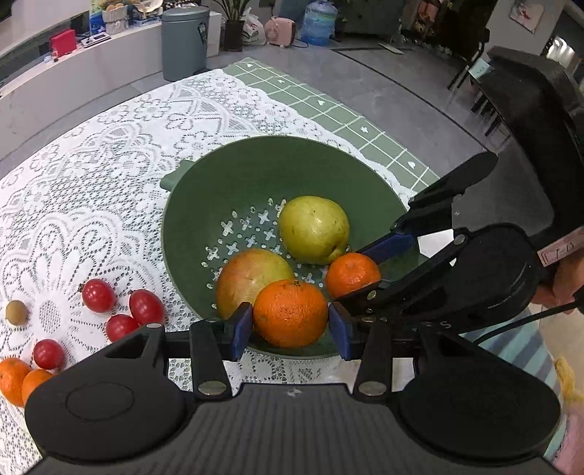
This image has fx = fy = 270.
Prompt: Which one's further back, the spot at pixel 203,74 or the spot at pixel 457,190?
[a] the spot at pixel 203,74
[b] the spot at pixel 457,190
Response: [a] the spot at pixel 203,74

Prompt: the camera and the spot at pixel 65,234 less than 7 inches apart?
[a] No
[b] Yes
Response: [a] No

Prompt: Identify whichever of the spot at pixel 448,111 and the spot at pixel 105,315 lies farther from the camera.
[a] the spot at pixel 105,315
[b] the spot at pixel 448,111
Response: [b] the spot at pixel 448,111

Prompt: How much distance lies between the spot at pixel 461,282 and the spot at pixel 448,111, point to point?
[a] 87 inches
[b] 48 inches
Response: [a] 87 inches

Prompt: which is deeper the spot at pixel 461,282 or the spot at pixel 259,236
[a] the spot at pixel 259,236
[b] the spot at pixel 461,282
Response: [a] the spot at pixel 259,236

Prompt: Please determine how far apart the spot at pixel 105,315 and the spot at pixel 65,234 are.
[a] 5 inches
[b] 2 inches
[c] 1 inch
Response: [a] 5 inches

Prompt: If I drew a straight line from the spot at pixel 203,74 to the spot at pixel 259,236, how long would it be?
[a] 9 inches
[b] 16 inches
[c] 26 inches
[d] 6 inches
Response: [b] 16 inches

